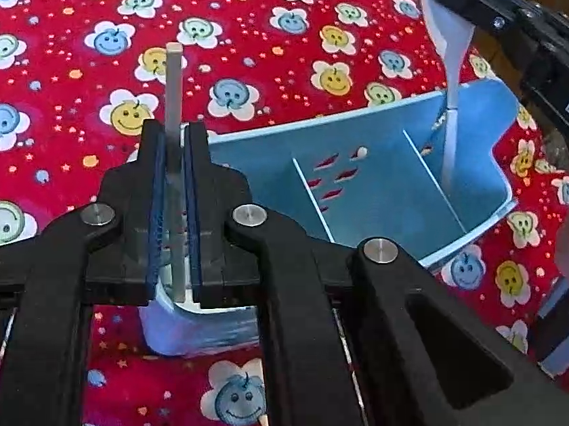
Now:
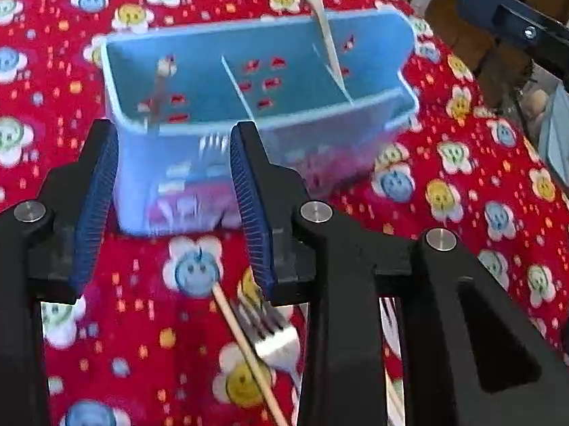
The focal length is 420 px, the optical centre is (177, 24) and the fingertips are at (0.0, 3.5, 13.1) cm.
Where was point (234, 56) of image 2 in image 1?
[307, 152]
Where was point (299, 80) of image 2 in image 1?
[384, 173]
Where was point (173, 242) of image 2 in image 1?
[213, 367]
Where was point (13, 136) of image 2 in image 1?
[12, 227]
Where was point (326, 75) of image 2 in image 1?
[426, 180]
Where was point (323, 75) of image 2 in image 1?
[420, 177]
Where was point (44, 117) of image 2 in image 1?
[50, 202]
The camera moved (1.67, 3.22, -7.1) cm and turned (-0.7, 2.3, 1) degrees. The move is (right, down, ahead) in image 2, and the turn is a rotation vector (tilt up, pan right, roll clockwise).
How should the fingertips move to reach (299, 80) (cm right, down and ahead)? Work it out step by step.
In image 1: (384, 173)
Lens distortion: too large to triangulate
Depth ≈ 25.0 cm
Right of the camera ≈ 7.5 cm
Down from the camera ≈ 3.4 cm
Offset = (right, down, depth) - fingertips = (7.5, 3.4, 25.0) - (0.0, 3.5, 13.1) = (7.5, -0.1, 11.9) cm
Is that point where the fingertips would close? no
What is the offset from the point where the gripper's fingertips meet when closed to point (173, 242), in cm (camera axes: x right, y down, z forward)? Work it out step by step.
In image 1: (213, 367)
Lens distortion: too large to triangulate
Depth ≈ 22.2 cm
Right of the camera ≈ -0.3 cm
Down from the camera ≈ 12.8 cm
Offset = (right, down, depth) - fingertips = (-0.3, 12.8, 22.2) - (0.0, 3.5, 13.1) = (-0.3, 9.3, 9.1) cm
Is that point where the fingertips would close? no
